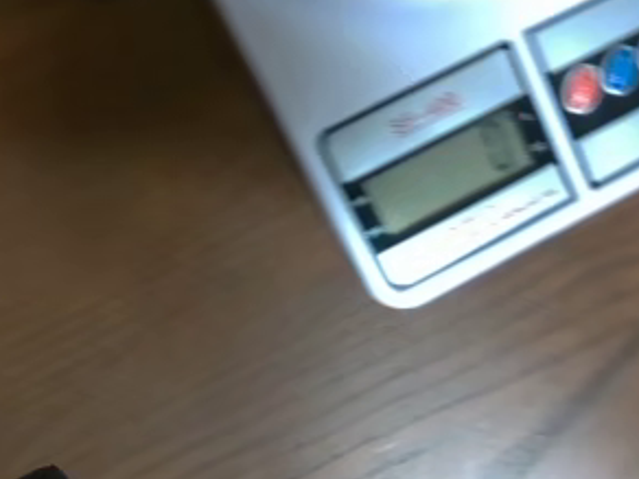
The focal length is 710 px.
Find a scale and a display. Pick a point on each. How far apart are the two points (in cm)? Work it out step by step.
Scale: pixel (504, 57), depth ≈ 22.1 cm
Display: pixel (473, 158), depth ≈ 22.4 cm
Gap across the image ≈ 3.2 cm
Depth gap = 22.4 - 22.1 = 0.3 cm
Total distance = sqrt(gap across the image^2 + depth gap^2) = sqrt(3.2^2 + 0.3^2) = 3.2 cm
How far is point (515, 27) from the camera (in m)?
0.220
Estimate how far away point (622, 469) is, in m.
0.256
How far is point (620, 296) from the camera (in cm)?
25.3
